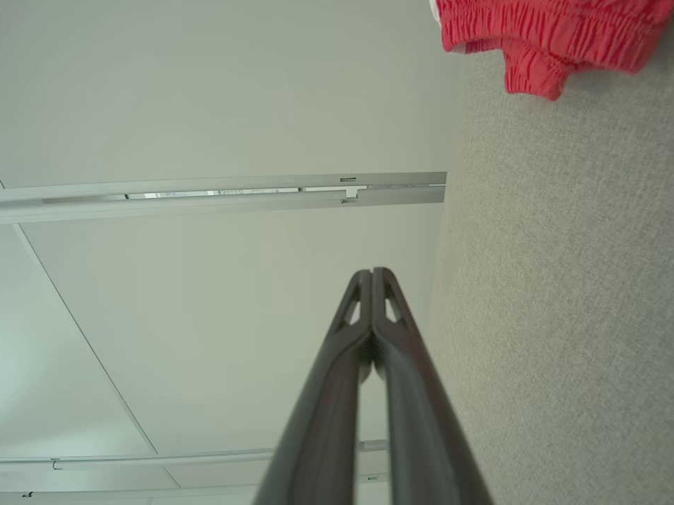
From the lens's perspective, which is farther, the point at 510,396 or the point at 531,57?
the point at 510,396

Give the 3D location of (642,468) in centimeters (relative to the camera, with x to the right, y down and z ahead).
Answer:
(13.8, 9.8, 14.2)

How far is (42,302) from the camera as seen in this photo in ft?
2.799

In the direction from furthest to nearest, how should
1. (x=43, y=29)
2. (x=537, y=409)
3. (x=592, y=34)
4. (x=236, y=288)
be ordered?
(x=236, y=288) > (x=43, y=29) > (x=537, y=409) > (x=592, y=34)

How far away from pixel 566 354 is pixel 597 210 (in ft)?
0.277

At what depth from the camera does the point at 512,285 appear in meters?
0.247

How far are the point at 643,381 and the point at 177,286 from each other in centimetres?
85.9

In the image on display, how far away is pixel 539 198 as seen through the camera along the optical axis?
0.208 meters

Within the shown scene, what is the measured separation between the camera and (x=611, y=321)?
0.155 metres

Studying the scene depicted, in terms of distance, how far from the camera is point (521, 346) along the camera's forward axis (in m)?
0.235

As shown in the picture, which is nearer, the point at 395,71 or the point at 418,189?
the point at 395,71

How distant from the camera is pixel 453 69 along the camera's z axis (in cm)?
63.2

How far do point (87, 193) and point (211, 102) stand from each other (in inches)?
12.70

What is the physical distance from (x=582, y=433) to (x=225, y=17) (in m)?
0.704

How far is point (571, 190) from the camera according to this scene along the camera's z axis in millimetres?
178

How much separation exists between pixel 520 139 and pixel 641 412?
173 mm

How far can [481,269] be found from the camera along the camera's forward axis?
0.981 feet

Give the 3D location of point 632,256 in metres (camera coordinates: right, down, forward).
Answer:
(0.130, 0.002, 0.142)

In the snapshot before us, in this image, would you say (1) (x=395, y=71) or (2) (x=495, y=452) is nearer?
(2) (x=495, y=452)

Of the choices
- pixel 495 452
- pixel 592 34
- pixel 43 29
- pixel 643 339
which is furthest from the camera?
pixel 43 29

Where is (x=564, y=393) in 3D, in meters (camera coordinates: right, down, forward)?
(0.133, 0.083, 0.192)

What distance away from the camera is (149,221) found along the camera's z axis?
0.750 metres

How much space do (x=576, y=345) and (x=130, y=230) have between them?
2.685ft
